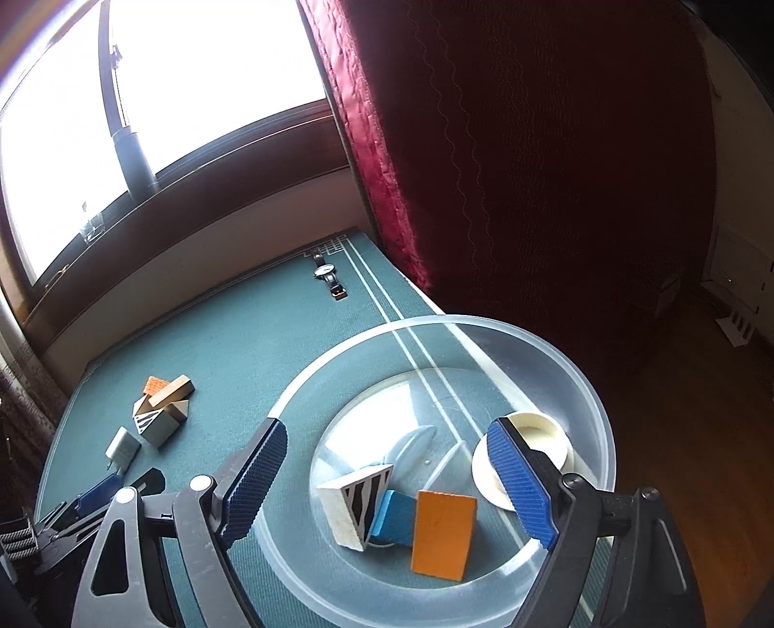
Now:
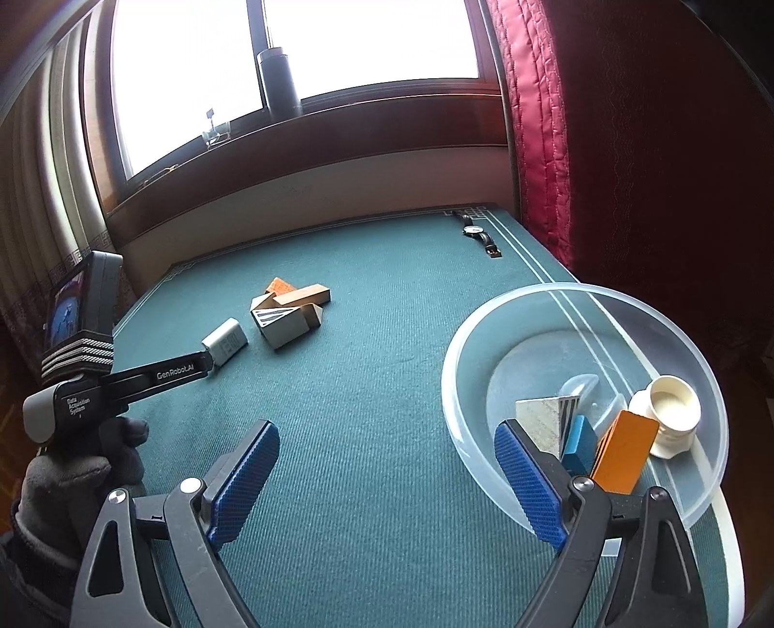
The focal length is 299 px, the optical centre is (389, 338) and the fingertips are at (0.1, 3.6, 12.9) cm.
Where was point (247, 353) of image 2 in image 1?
[142, 455]
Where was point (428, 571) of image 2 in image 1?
out of view
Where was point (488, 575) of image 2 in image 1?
out of view
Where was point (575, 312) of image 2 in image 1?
[418, 347]
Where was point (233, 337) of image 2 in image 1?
[127, 444]
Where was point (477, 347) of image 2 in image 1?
[299, 417]
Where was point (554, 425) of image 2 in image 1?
[346, 512]
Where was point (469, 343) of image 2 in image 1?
[285, 419]
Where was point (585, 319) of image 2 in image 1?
[429, 353]
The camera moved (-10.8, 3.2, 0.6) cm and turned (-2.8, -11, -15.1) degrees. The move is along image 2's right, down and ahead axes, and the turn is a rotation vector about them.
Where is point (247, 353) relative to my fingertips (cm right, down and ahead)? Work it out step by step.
Match in image 1: (142, 455)
Lens distortion: too large to triangulate
Depth ≈ 27.6 cm
Right of the camera ≈ -14.2 cm
Down from the camera ≈ 1.6 cm
From the fingertips = (right, down, depth) - fingertips = (-14.2, 1.6, 27.6) - (0.1, 3.6, 12.9) = (-14.3, -2.0, 14.7) cm
Between the fingers? no
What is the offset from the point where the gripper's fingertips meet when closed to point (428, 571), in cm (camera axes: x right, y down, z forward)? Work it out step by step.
Match in image 1: out of view, so can't triangulate
Depth ≈ 11.7 cm
Right of the camera ≈ 2.0 cm
Down from the camera ≈ 11.9 cm
From the fingertips = (right, down, depth) - fingertips = (2.0, 11.9, 11.7) - (0.1, 3.6, 12.9) = (1.9, 8.3, -1.2) cm
Between the fingers? no
